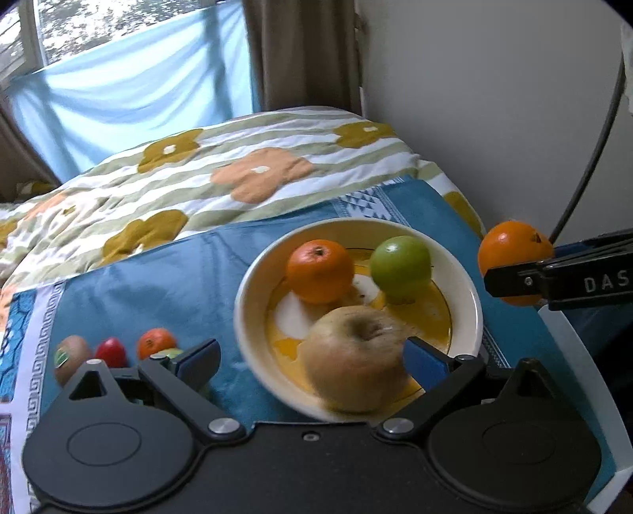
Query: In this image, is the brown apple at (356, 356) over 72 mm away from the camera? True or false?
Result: true
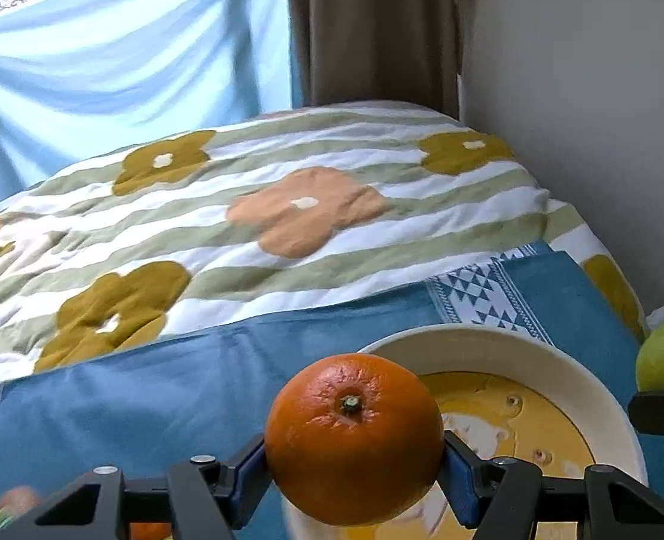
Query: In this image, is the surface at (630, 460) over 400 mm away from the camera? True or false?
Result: false
